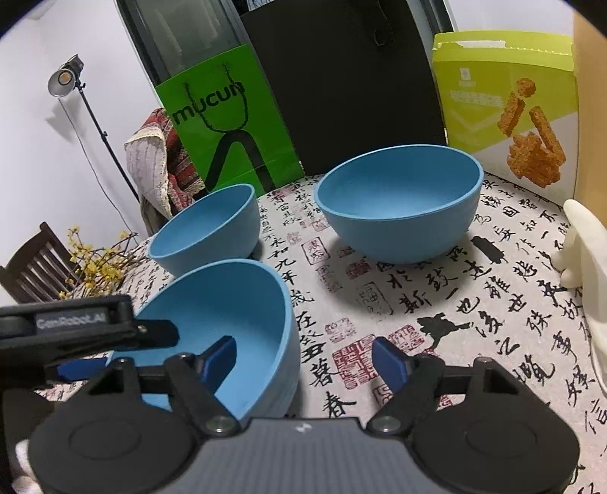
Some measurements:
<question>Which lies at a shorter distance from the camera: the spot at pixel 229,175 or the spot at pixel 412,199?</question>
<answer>The spot at pixel 412,199</answer>
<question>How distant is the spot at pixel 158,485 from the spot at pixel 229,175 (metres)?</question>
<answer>0.507 meters</answer>
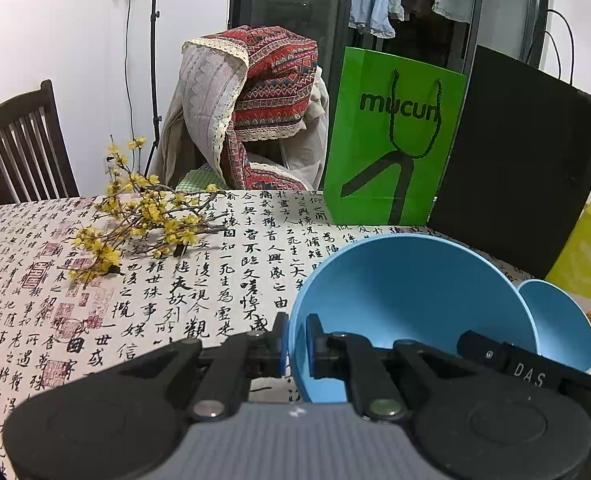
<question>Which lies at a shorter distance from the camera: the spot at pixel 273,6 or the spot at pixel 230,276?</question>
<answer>The spot at pixel 230,276</answer>
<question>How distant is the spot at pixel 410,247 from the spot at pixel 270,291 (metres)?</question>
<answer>0.206 meters</answer>
